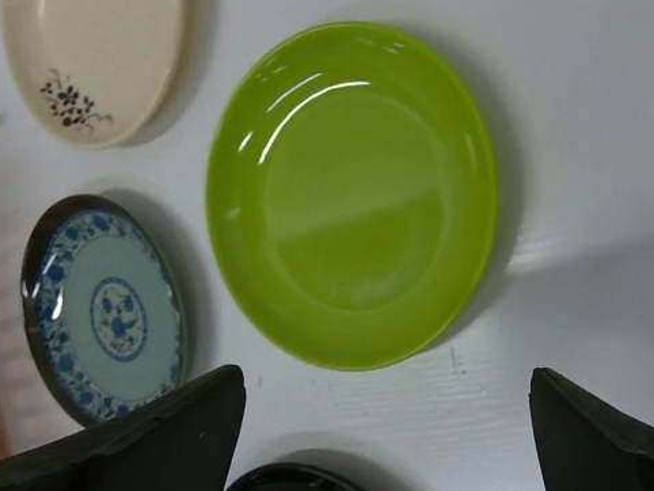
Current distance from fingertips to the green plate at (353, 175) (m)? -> The gap between the jaw tips and the green plate at (353, 175) is about 0.125 m.
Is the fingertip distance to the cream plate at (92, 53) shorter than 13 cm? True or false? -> false
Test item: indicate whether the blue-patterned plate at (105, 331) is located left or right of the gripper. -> The blue-patterned plate at (105, 331) lies to the gripper's left.
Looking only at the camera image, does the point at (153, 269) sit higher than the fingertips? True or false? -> True.
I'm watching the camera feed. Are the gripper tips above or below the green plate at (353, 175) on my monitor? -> In the photo, the gripper tips are below the green plate at (353, 175).
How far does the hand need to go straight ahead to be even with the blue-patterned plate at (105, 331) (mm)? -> Along the tool axis, the blue-patterned plate at (105, 331) sits beyond the tool tip by 126 mm.
